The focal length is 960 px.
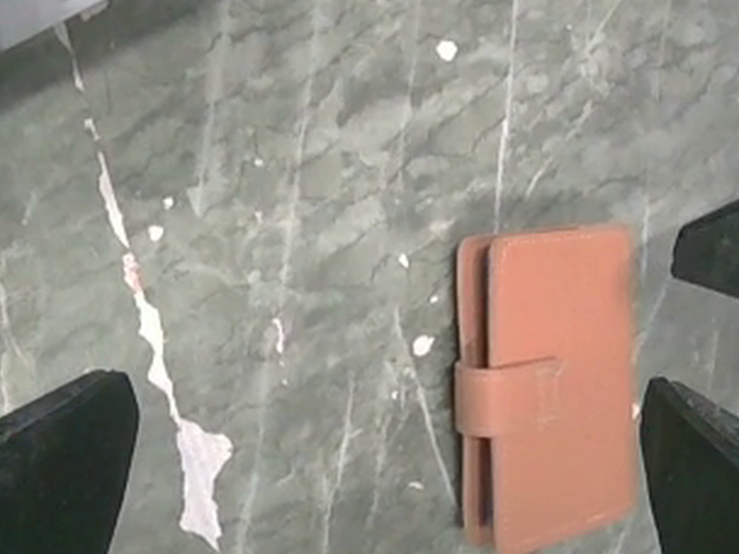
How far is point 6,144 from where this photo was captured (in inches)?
9.27

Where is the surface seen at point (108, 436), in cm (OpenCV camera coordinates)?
(-3.8, 2.4, 14.3)

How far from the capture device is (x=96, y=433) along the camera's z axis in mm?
138

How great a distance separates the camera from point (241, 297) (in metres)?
0.273

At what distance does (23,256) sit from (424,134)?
127 millimetres

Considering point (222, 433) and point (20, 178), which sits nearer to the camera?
point (20, 178)

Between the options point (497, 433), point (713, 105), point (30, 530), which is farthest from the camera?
point (713, 105)

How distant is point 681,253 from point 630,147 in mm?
82

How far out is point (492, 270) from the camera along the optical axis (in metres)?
0.296

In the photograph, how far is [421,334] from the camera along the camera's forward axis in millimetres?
309

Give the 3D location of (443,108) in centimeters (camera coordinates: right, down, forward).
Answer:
(2.4, -5.4, 30.6)

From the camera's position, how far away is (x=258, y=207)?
0.897 feet

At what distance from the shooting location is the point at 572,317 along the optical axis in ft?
1.018

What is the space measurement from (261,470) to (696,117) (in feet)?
0.728

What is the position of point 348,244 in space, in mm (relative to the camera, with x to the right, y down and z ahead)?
(-6, -10, 291)

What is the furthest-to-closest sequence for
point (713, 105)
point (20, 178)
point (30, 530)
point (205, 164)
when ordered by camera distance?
point (713, 105) → point (205, 164) → point (20, 178) → point (30, 530)

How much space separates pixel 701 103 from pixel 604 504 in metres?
0.164

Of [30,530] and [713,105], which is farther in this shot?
[713,105]

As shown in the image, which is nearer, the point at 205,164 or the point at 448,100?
the point at 205,164

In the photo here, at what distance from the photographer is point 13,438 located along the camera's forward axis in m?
0.114

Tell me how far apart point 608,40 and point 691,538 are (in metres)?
0.256

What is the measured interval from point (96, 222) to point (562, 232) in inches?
5.76

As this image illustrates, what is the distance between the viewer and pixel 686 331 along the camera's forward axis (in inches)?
15.02
